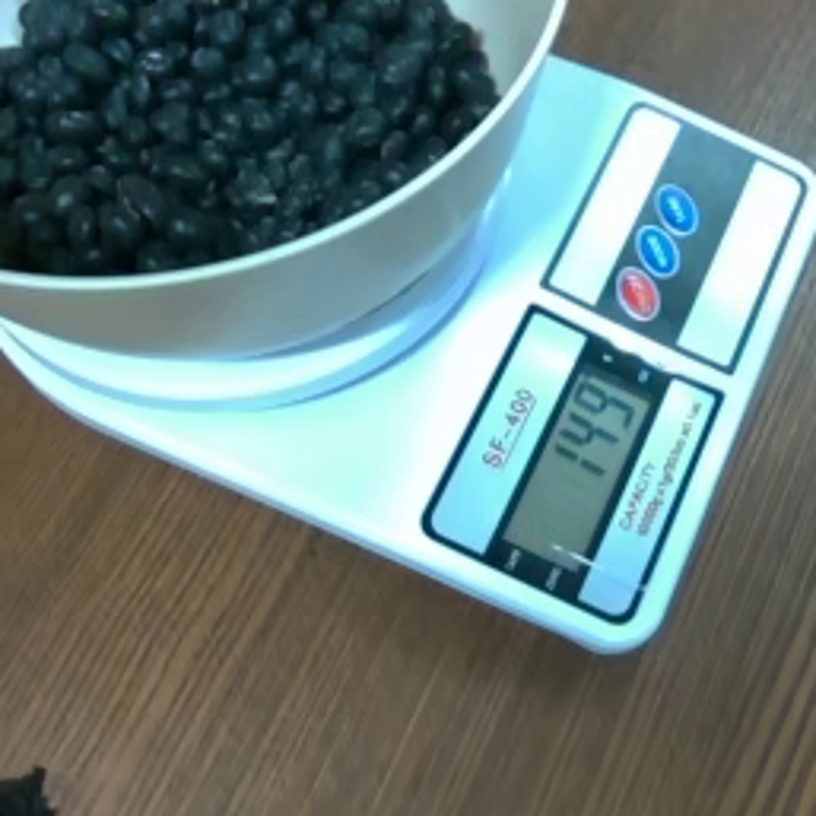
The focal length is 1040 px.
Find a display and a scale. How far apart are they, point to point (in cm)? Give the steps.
Display: pixel (604, 414), depth ≈ 26.3 cm
Scale: pixel (500, 433), depth ≈ 25.7 cm
Gap in the image plane ≈ 2.7 cm
Depth gap = 26.3 − 25.7 = 0.6 cm
Distance = √(gap in the image plane² + depth gap²) = √(2.7² + 0.6²) = 2.8 cm
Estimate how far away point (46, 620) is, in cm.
25.8
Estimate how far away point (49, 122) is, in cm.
24.3
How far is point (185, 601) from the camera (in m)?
0.261
